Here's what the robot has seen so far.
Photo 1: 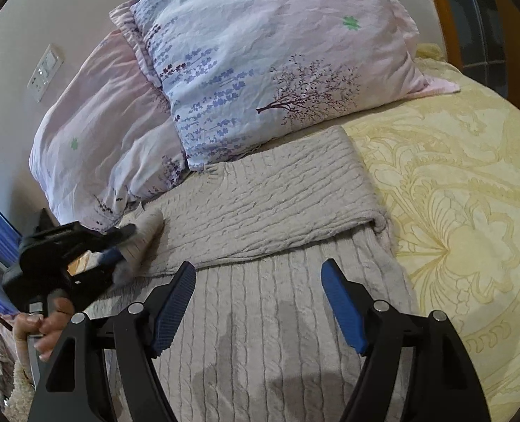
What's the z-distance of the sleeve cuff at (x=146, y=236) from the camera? 25.6 centimeters.
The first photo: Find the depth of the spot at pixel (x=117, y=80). 26.6 centimeters.
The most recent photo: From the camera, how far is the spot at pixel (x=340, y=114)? 25.8 centimeters.
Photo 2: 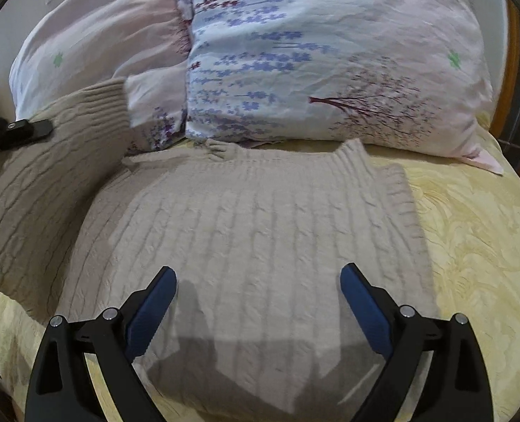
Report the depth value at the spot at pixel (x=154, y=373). 8.6 centimeters.
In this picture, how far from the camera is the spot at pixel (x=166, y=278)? 10.2 centimeters.
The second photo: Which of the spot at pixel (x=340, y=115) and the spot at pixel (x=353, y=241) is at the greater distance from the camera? The spot at pixel (x=340, y=115).
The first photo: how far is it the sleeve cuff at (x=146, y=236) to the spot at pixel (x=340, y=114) 30.3 centimeters.
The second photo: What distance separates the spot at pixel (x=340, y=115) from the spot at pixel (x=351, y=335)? 18.3 centimeters.
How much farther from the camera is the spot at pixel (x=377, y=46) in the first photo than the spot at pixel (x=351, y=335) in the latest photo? 9.2 centimeters.
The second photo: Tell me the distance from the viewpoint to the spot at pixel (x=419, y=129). 17.0 centimeters.
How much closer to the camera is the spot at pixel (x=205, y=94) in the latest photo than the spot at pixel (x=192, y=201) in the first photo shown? 9.9 centimeters.
